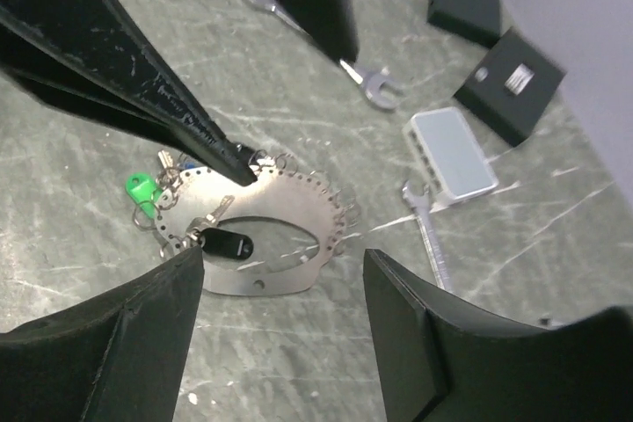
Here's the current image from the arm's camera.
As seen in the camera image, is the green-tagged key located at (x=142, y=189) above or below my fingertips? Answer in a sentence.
In the camera image, the green-tagged key located at (x=142, y=189) is above the fingertips.

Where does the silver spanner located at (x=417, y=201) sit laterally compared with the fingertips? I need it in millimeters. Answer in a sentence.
Seen from the wrist camera, the silver spanner located at (x=417, y=201) is offset from the fingertips by 128 mm to the right.

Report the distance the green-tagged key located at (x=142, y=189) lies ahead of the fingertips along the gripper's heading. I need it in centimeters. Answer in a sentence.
The axial distance from the jaws to the green-tagged key located at (x=142, y=189) is 13.8 cm.

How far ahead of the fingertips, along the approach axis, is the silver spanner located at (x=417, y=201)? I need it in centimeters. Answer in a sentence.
Counting only the direction the gripper points, the silver spanner located at (x=417, y=201) is ahead of the jaw tips by 18.1 cm.

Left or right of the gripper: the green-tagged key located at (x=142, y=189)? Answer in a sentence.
To line up with the green-tagged key located at (x=142, y=189), the gripper must shift left.

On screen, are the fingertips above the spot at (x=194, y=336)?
Yes.

